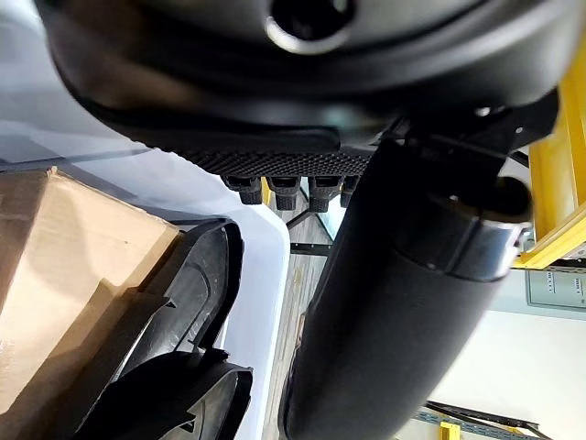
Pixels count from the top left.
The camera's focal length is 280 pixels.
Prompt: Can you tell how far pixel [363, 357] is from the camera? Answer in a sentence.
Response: Pixel [363, 357] sits 0.069 m from the camera.

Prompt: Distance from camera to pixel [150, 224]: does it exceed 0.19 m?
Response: Yes.

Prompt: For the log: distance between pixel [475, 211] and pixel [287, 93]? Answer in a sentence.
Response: The actual distance between pixel [475, 211] and pixel [287, 93] is close to 0.040 m.

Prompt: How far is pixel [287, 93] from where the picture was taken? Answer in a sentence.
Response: The camera sees pixel [287, 93] at a depth of 0.050 m.

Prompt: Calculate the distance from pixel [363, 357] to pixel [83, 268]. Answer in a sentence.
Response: In the real scene, pixel [363, 357] and pixel [83, 268] are separated by 0.250 m, point to point.

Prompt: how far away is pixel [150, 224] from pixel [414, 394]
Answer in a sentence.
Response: The distance separating pixel [414, 394] and pixel [150, 224] is roughly 0.284 m.

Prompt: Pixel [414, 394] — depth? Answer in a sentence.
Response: Pixel [414, 394] lies at roughly 0.072 m from the camera.

